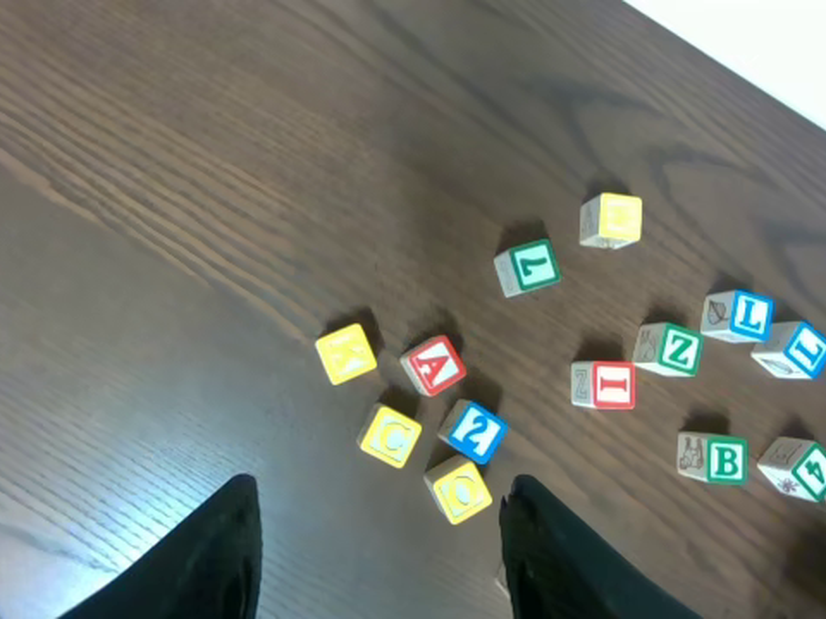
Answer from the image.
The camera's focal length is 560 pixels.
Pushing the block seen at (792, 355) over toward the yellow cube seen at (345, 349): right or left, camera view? Left
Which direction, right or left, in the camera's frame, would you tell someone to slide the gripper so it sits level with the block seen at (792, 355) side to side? Right
